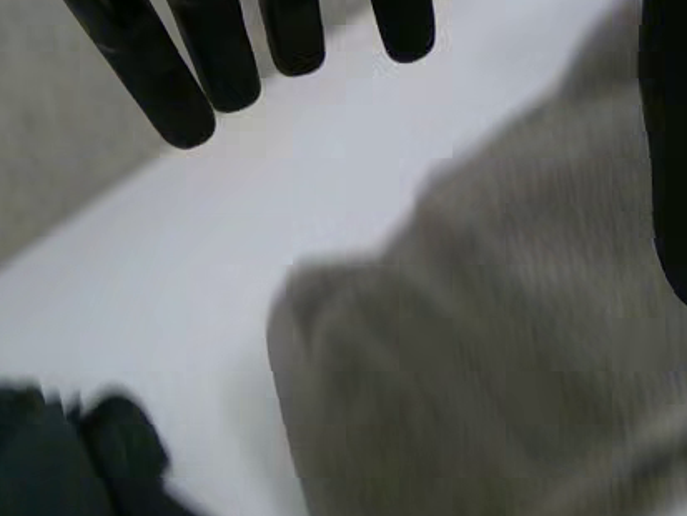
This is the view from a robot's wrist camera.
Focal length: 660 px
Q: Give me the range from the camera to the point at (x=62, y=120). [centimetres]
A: 64.0 centimetres
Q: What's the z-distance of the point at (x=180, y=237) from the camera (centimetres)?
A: 50.9 centimetres
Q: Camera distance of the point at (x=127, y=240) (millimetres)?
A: 553 millimetres
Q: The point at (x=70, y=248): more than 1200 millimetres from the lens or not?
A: no
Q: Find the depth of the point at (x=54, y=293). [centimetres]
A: 54.1 centimetres
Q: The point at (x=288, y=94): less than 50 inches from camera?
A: yes
